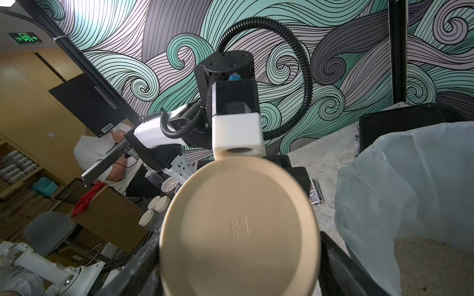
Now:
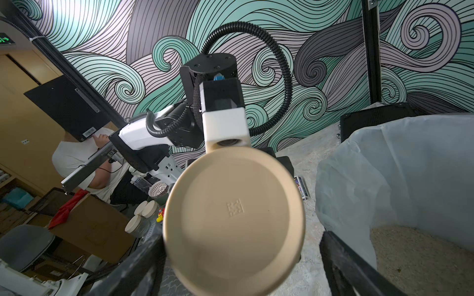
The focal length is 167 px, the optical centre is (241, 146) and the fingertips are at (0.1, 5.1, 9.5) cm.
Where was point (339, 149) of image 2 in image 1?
[362, 155]
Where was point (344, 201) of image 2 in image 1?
[367, 213]
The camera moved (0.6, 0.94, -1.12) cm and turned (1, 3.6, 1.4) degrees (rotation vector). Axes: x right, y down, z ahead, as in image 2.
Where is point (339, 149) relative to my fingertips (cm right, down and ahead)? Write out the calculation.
Match in image 1: (362, 155)
Lens distortion: small
With the camera's turn undone = (362, 155) rotated by (-1, -3.6, -1.4) degrees = (347, 155)
Parallax in x = 347 - 339 = 8 px, too small to triangulate
Estimated depth ≈ 27.5 cm
Right of the camera = (x - centre x) × depth / focal length = (339 - 241) × 27.5 / 167 = 16.1 cm
Down from the camera = (y - centre y) × depth / focal length = (149 - 146) × 27.5 / 167 = 0.5 cm
From the fingertips = (right, down, depth) - fingertips = (16.1, 0.5, 27.5) - (0.1, 5.1, 9.5) = (16.0, -4.6, 18.0) cm
Between the fingers? no
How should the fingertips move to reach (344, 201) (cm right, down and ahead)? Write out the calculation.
Match in image 1: (367, 213)
Lens distortion: small, but non-square pixels can throw off triangulation
Estimated depth ≈ 25.2 cm
Right of the camera ≈ 15.6 cm
Down from the camera ≈ 7.8 cm
From the fingertips = (right, down, depth) - fingertips = (15.6, 7.8, 25.2) - (0.1, 5.1, 9.5) = (15.5, 2.7, 15.7) cm
Between the fingers? no
